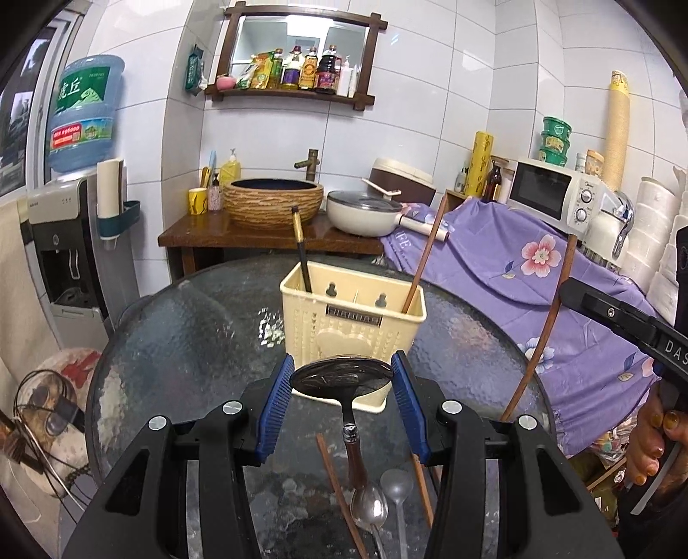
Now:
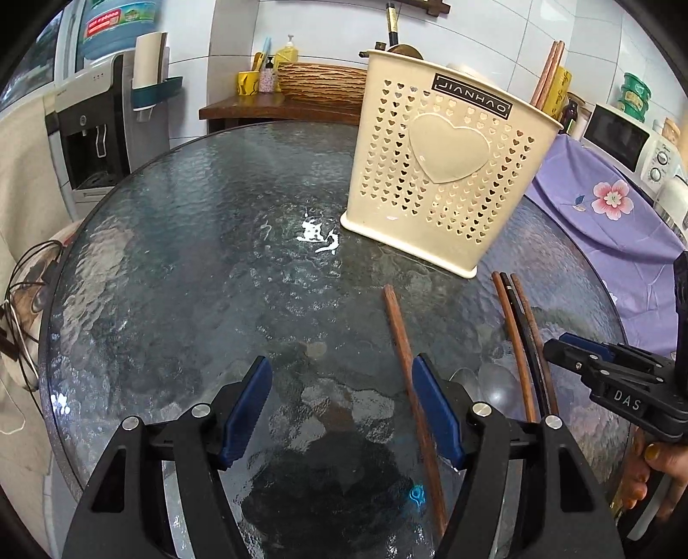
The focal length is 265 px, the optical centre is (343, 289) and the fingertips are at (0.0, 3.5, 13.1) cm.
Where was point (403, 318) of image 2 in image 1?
[330, 454]
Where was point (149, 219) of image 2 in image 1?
[140, 371]
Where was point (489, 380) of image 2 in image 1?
[391, 481]
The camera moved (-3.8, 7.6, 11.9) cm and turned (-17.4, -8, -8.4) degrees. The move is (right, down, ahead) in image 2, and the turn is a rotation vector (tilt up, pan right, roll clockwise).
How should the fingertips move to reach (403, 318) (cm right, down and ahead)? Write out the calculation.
Match in image 1: (330, 454)
Lens distortion: too large to triangulate
Depth ~ 17.8 cm
Right of the camera = (x - centre x) * depth / focal length = (403 - 343) * 17.8 / 265 = 4.0 cm
Down from the camera = (y - centre y) * depth / focal length = (318 - 289) * 17.8 / 265 = 1.9 cm
Offset = (right, down, depth) - fingertips = (4.0, 1.9, 17.8) - (0.0, 3.5, 13.1) = (4.0, -1.6, 4.7) cm
Is that point where the fingertips would close? no
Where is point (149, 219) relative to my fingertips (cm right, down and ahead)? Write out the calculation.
Match in image 1: (140, 371)
Lens distortion: too large to triangulate
Depth ~ 20.6 cm
Right of the camera ~ -19.6 cm
Down from the camera ~ -7.0 cm
Offset = (right, down, depth) - fingertips = (-19.6, -7.0, 20.6) - (0.0, 3.5, 13.1) = (-19.6, -10.5, 7.5) cm
Is that point where the fingertips would close? no
